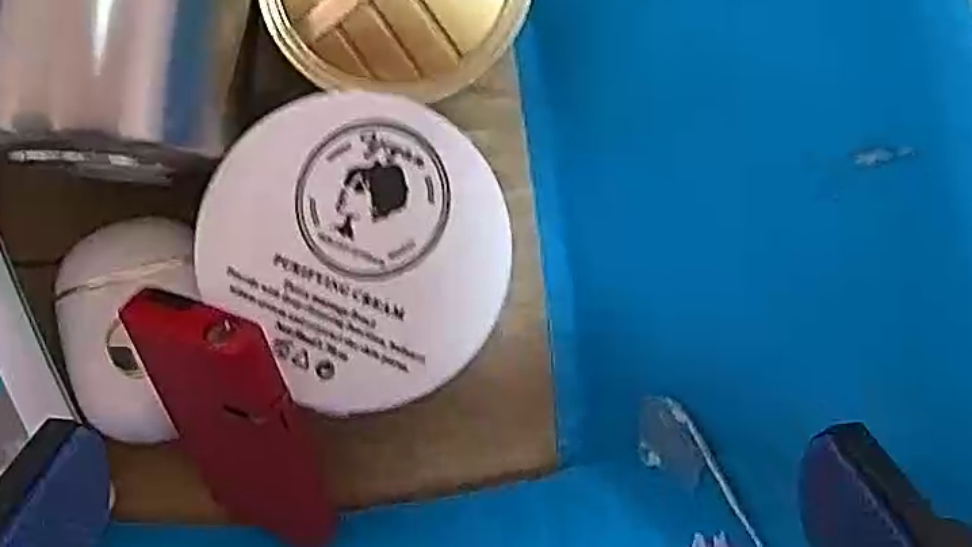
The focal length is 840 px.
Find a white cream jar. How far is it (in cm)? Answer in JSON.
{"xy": [355, 249], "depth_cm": 16.7}
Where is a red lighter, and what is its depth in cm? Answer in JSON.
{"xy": [226, 421], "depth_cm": 15.8}
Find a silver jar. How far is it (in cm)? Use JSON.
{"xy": [106, 54], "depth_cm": 15.4}
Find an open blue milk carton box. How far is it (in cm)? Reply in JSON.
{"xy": [783, 110], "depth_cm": 14.2}
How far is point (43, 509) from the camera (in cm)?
9.0
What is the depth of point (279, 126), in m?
0.173
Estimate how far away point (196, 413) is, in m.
0.161
